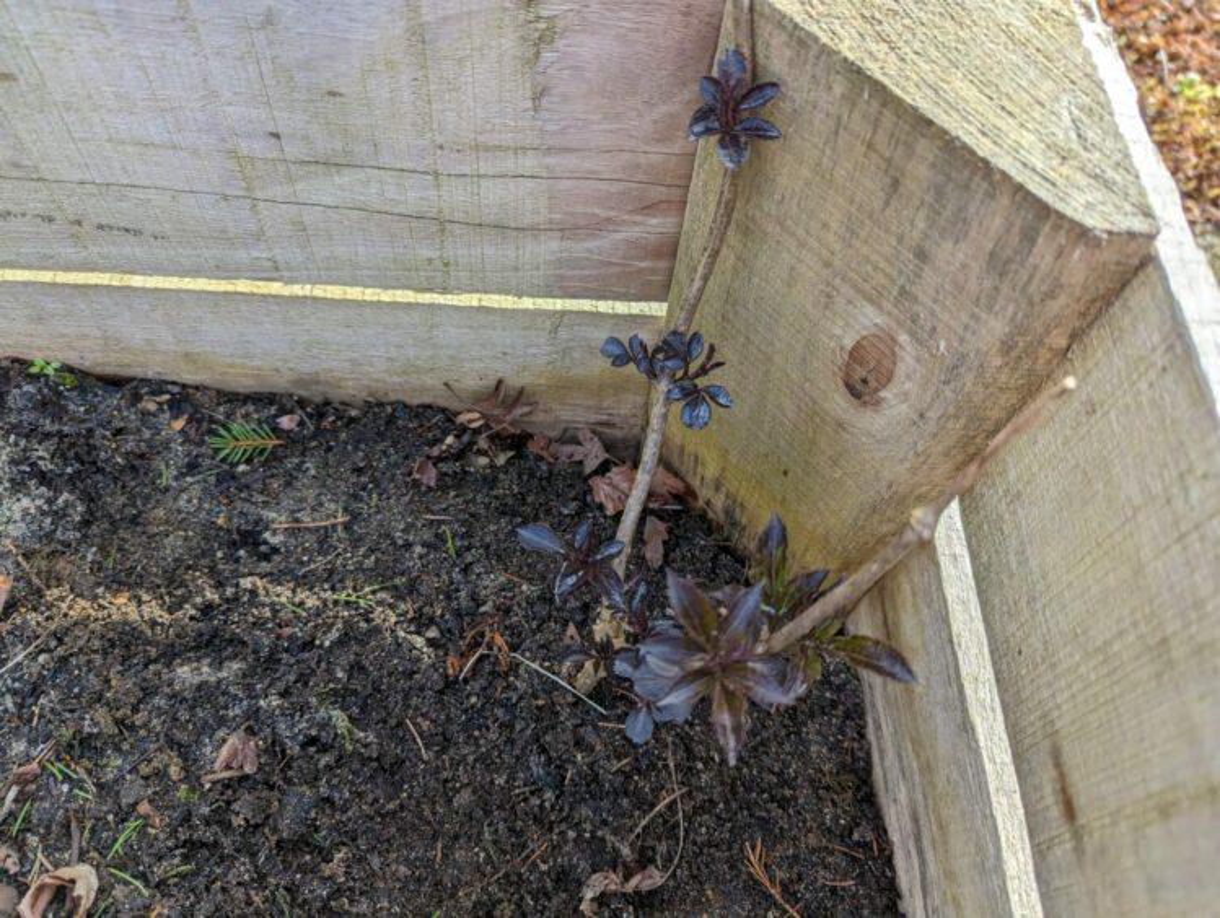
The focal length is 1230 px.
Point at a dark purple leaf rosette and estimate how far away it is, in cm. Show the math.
Pixel: (709, 664)
Edges: (616, 668), (798, 669)
Apparent span = √((798 − 616)² + (669 − 668)²) = 182 px
Physical span ≈ 6.0 cm
Distance = focal length × physical span / apparent span = 1230 × 6.0 / 182 = 40.5 cm
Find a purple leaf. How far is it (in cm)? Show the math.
Pixel: (730, 721)
Edges: (724, 686), (735, 764)
Apparent span = √((735 − 724)² + (764 − 686)²) = 79 px
Physical span ≈ 2.6 cm
Distance = focal length × physical span / apparent span = 1230 × 2.6 / 79 = 40.5 cm
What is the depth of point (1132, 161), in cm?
37.3
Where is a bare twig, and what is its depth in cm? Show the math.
Pixel: (911, 529)
Edges: (771, 653), (1074, 380)
Apparent span = √((1074 − 771)² + (653 − 380)²) = 408 px
Physical span ≈ 14.0 cm
Distance = focal length × physical span / apparent span = 1230 × 14.0 / 408 = 42.2 cm
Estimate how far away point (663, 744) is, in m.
0.536
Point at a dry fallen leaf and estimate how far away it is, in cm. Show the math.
Pixel: (624, 482)
Edges: (590, 489), (689, 487)
Apparent span = √((689 − 590)² + (489 − 487)²) = 99 px
Physical span ≈ 4.9 cm
Distance = focal length × physical span / apparent span = 1230 × 4.9 / 99 = 60.9 cm
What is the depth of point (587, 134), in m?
0.481
